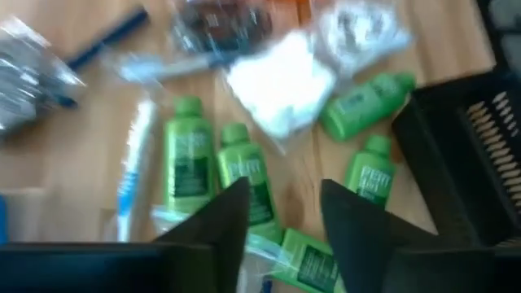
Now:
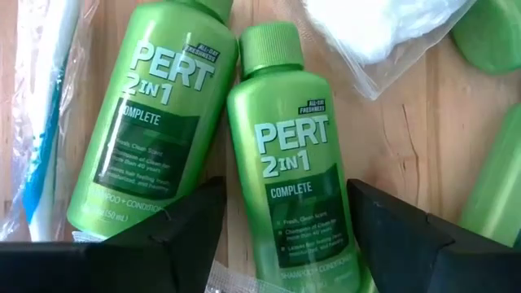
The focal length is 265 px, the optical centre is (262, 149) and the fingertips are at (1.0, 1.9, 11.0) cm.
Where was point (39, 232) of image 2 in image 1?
[126, 228]
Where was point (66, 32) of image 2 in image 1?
[145, 132]
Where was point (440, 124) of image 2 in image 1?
[322, 167]
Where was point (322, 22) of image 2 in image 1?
[259, 120]
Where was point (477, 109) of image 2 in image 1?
[339, 159]
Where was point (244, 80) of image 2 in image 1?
[222, 144]
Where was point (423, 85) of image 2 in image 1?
[311, 149]
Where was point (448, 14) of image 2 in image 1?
[311, 117]
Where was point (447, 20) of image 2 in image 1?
[312, 119]
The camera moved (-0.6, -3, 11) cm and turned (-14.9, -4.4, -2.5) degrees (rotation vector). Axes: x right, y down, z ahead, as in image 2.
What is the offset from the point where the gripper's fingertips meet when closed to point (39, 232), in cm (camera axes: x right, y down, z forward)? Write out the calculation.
In image 1: (126, 228)
Lens distortion: small
With the camera's turn undone = (126, 228) rotated by (14.9, 4.4, 2.5) degrees = (154, 150)
Shift in x = 154 − 39 = 115 px
Pixels from centre = 154 − 262 = -108 px
Depth = (focal length × move right − pixels from centre × move ahead) ÷ shift = (265 × (-0.6) − (-108) × 11) ÷ 115 = (-159 − (-1188)) ÷ 115 = 1029 ÷ 115 = 8.9 cm
Right of the camera ≈ -7.6 cm
Down from the camera ≈ 2.9 cm
Offset = (right, down, depth) − fingertips = (-7.6, 2.9, 8.9) − (1.0, 1.9, 11.0) = (-8.6, 1.0, -2.1) cm
Between the fingers? no
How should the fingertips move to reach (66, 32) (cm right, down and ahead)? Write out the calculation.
In image 1: (145, 132)
Lens distortion: small
With the camera's turn undone = (145, 132) rotated by (14.9, 4.4, 2.5) degrees = (165, 57)
Shift in x = 165 − 66 = 99 px
Pixels from centre = 165 − 262 = -97 px
Depth = (focal length × move right − pixels from centre × move ahead) ÷ shift = (265 × (-0.6) − (-97) × 11) ÷ 99 = (-159 − (-1067)) ÷ 99 = 908 ÷ 99 = 9.2 cm
Right of the camera = (x − centre x) × depth ÷ focal length = (66 − 262) × 9.2 ÷ 265 = -6.8 cm
Down from the camera = (y − centre y) × depth ÷ focal length = (32 − 149) × 9.2 ÷ 265 = -4.1 cm
Offset = (right, down, depth) − fingertips = (-6.8, -4.1, 9.2) − (1.0, 1.9, 11.0) = (-7.8, -6.0, -1.8) cm
Between the fingers? no
